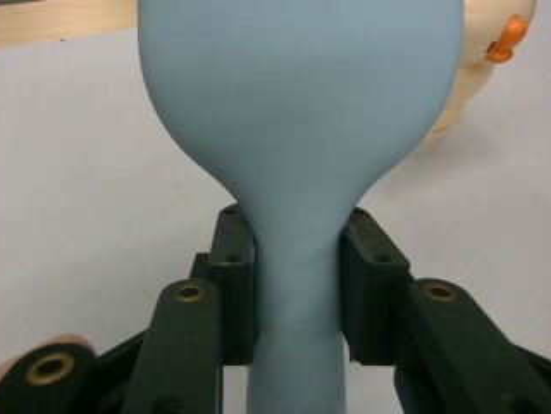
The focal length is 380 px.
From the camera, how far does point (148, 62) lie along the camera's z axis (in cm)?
7.7

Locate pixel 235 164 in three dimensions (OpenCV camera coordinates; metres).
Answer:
(-0.009, -0.010, 0.085)

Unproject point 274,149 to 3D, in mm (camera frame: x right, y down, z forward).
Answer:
(0, -13, 82)

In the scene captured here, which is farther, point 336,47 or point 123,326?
point 123,326

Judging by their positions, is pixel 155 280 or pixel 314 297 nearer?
pixel 314 297

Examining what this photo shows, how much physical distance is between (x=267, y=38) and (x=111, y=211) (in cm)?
16.8

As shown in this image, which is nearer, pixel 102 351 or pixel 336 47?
pixel 336 47

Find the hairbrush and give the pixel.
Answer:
(300, 130)

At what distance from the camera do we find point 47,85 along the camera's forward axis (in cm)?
25.5

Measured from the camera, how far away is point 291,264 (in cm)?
8.9

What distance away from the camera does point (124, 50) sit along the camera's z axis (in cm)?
28.7

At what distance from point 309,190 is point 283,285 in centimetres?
2.3

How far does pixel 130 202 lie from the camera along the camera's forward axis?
0.699 feet

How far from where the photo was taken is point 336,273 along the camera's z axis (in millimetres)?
92

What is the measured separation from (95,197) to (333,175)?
0.172 m

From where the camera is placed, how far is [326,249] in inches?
3.55

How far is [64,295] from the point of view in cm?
17.9

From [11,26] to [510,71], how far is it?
1.448 feet
